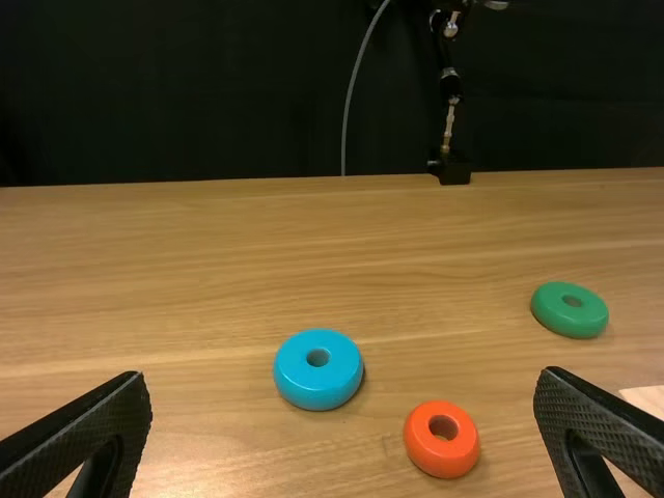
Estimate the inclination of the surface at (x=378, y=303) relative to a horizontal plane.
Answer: 0°
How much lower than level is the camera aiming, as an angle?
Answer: 31°
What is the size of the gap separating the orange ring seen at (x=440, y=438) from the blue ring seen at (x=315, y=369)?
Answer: 39mm
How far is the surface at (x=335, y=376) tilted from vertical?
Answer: 88°
